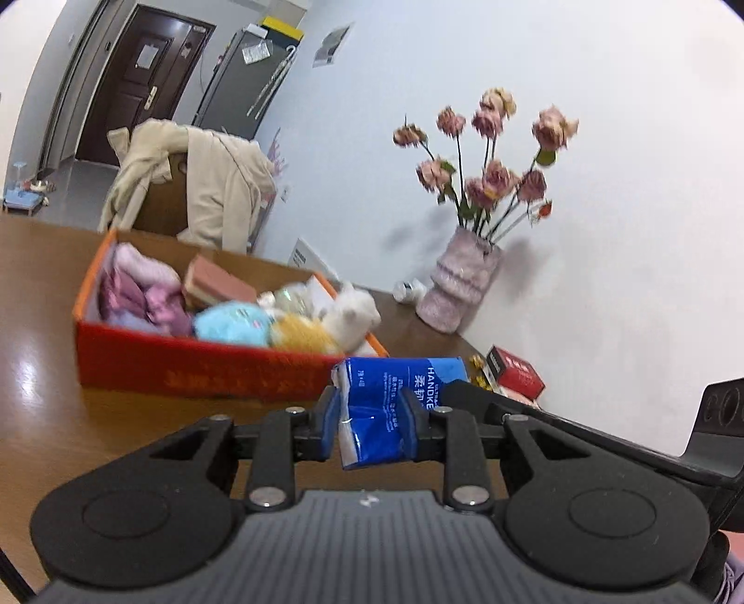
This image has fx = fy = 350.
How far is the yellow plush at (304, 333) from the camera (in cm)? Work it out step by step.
Actual size ≈ 7.3 cm
Opposite edges: (270, 330), (332, 337)
Size in the image = √((332 - 270)² + (337 - 330)²) = 62 px
Distance = focal length × actual size / size in the image = 350 × 7.3 / 62 = 41.2 cm
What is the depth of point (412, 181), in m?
1.072
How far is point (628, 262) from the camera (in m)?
0.553
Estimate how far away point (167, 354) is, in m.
0.251
